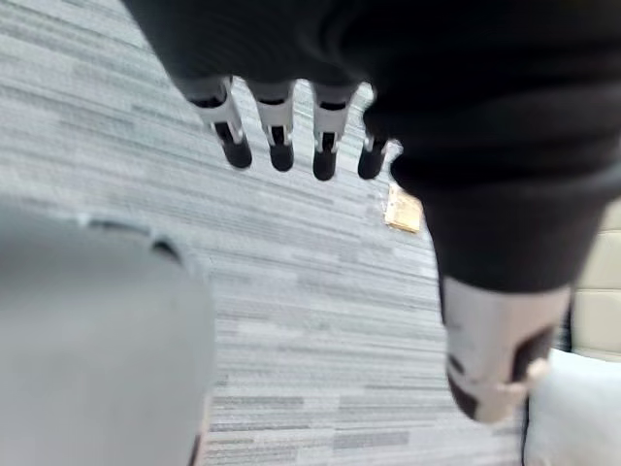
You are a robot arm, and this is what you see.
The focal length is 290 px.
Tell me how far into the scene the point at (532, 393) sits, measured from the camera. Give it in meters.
0.882m
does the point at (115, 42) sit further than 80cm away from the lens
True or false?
False
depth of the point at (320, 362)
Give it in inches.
25.3in
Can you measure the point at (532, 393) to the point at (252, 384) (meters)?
0.854m
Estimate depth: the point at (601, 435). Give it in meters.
0.720m
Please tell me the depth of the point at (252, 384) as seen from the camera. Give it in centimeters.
57.9cm
